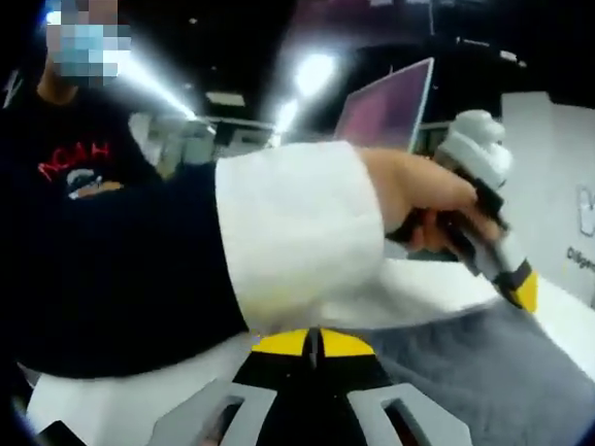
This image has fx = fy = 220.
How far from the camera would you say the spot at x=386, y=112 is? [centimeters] Maybe 34.9 cm.
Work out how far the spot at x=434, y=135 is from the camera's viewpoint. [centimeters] That's 314.9 cm.
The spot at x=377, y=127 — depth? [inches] Approximately 14.6 in.
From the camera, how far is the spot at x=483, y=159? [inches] I'd say 3.7 in.
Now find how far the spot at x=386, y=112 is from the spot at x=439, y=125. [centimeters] 384.7 cm or so.
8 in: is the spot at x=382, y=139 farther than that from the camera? yes
